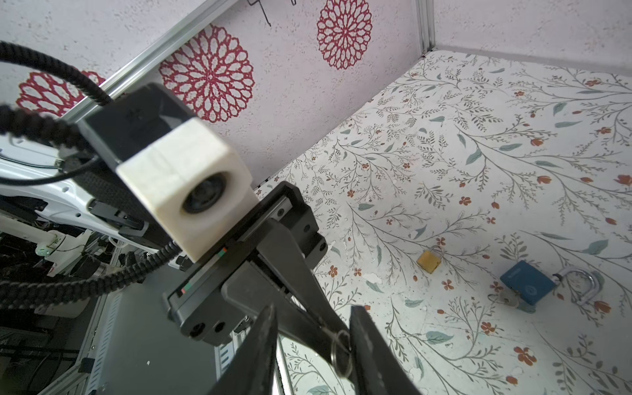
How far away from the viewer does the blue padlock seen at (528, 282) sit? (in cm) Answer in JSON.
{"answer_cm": 26.5}

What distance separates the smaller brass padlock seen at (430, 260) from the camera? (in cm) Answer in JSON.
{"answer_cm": 33.0}

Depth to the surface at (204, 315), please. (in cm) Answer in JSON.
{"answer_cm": 11.8}

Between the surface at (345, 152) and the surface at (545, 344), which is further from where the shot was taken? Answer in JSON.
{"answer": "surface at (345, 152)"}

